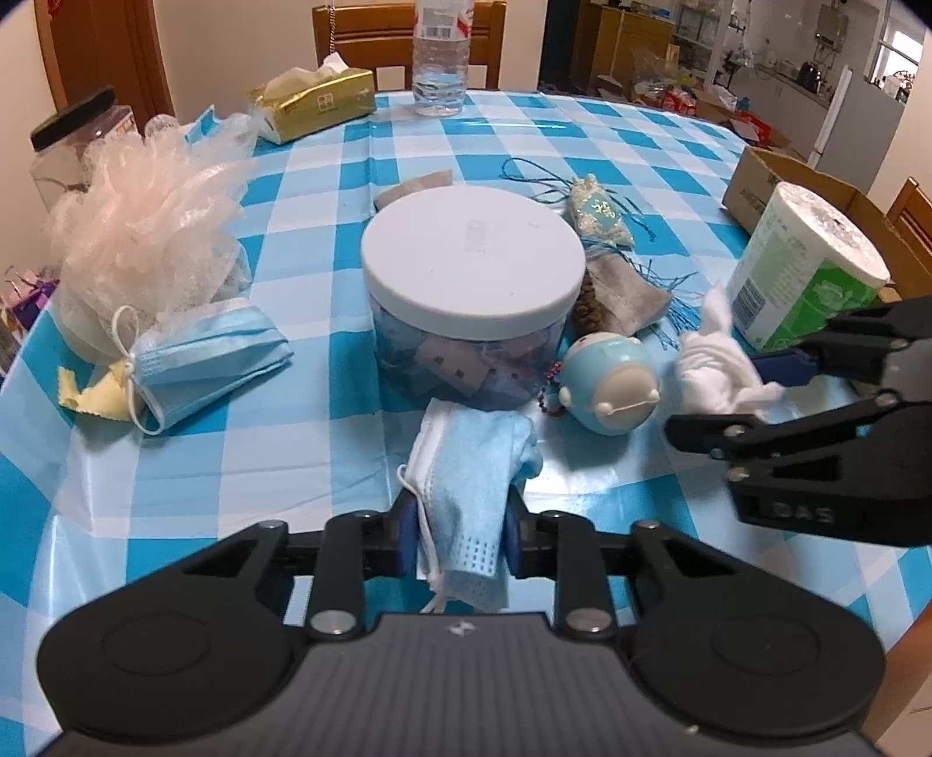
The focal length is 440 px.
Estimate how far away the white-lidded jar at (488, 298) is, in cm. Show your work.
True span ≈ 8.2 cm
Opposite edges: (364, 276), (568, 312)
Apparent span = sqrt((568 - 364)^2 + (312 - 276)^2) = 207 px
Distance = focal length * true span / apparent span = 440 * 8.2 / 207 = 17.4 cm
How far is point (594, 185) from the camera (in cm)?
30.6
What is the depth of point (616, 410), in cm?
17.6
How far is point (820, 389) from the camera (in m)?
0.23
